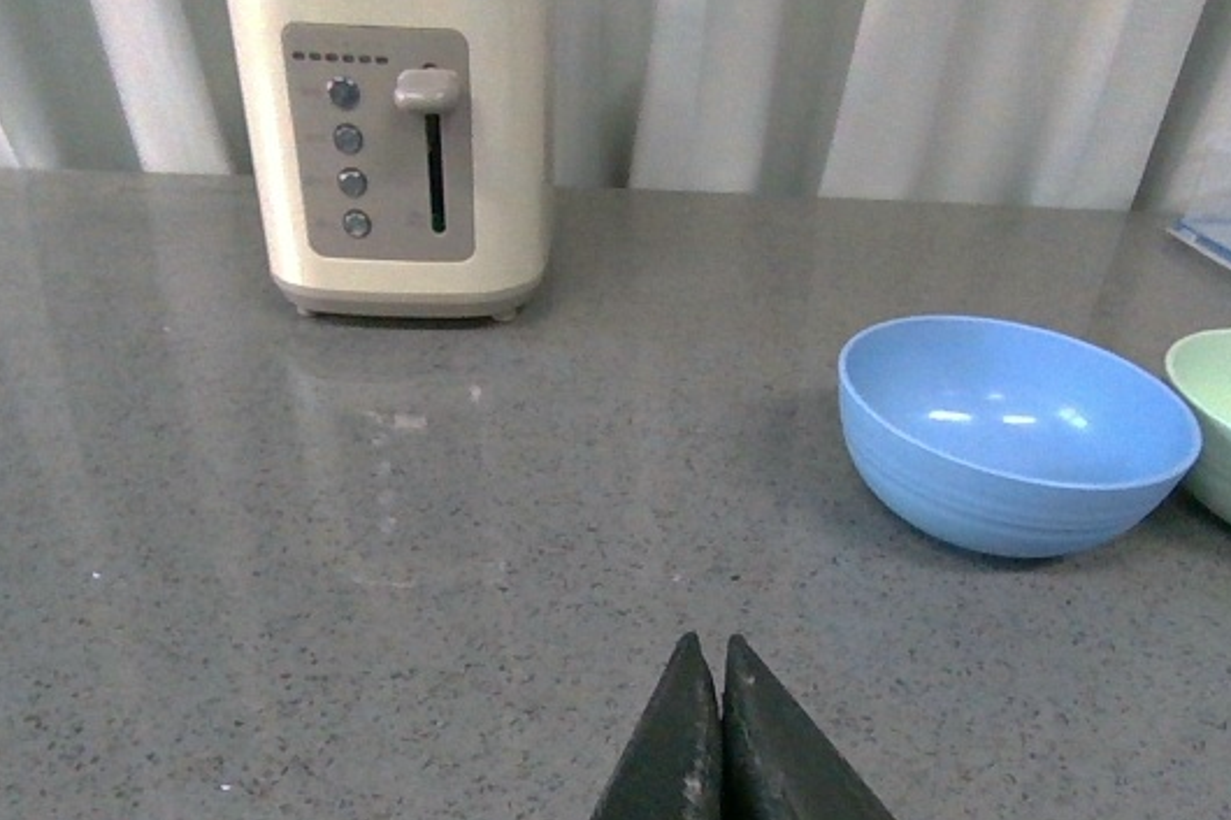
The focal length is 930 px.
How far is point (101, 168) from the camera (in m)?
0.755
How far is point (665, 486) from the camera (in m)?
0.396
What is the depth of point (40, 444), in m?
0.402
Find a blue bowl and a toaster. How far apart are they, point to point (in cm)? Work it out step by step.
Blue bowl: at (1013, 437), depth ≈ 41.1 cm
Toaster: at (393, 40), depth ≈ 41.7 cm
Difference across the image ≈ 33.1 cm
Depth difference = 41.7 − 41.1 = 0.6 cm
Total distance = √(difference across the image² + depth difference²) = √(33.1² + 0.6²) = 33.1 cm
